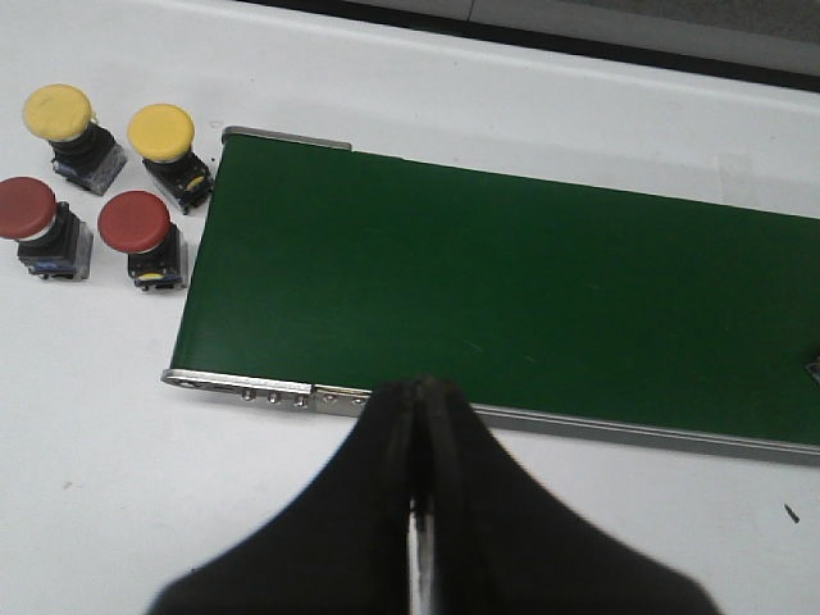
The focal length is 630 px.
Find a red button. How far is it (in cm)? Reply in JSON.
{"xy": [135, 221], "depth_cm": 35.4}
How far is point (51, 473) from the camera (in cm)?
37.3
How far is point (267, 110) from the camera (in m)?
0.477
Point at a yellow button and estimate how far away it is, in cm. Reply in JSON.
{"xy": [160, 128], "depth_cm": 37.7}
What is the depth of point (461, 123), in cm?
49.3
